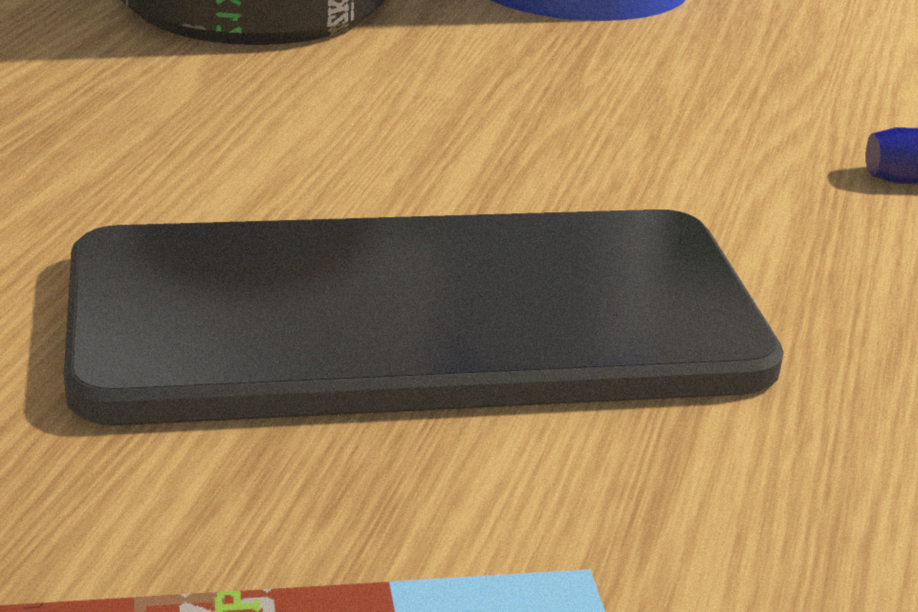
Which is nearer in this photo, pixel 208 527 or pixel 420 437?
pixel 208 527

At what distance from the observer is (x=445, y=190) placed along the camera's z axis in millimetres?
413

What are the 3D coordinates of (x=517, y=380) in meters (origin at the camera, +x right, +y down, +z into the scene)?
(0.012, 0.015, 0.327)

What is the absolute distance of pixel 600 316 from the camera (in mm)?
348

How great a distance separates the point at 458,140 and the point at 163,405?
0.149 m

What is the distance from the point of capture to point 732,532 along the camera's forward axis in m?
0.301

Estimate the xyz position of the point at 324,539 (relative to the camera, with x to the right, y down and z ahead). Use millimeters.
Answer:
(-24, 41, 292)

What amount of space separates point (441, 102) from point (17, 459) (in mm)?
190

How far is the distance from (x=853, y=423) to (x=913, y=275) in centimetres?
6.8

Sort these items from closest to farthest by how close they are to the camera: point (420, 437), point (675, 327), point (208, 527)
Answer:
point (208, 527)
point (420, 437)
point (675, 327)

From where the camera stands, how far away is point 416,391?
324 mm

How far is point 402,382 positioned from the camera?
0.324 m

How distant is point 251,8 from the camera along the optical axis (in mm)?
476

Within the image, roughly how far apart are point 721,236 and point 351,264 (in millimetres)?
95

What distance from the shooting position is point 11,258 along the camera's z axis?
37.2cm

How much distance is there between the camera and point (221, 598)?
0.831ft

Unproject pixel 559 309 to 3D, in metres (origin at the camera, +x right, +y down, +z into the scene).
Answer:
(0.021, 0.001, 0.349)

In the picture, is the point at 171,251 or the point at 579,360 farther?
the point at 171,251

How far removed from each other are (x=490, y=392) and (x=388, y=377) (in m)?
0.020

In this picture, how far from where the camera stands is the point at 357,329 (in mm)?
338

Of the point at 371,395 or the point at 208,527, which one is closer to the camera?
the point at 208,527

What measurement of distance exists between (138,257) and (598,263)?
0.100 metres

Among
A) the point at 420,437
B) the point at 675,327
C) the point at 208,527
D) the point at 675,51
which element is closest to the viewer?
the point at 208,527
